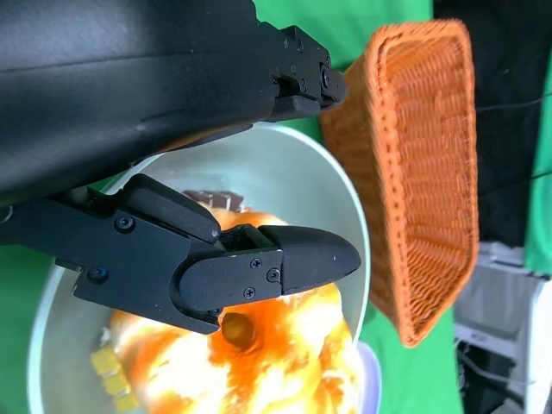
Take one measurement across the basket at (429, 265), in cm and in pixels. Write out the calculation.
True span ≈ 27.3 cm
Opposite edges: (395, 25), (405, 345)
Apparent span = √((405 - 395)² + (345 - 25)²) = 320 px
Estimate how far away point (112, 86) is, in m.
0.062
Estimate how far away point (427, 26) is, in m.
0.284
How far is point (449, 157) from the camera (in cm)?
39.0
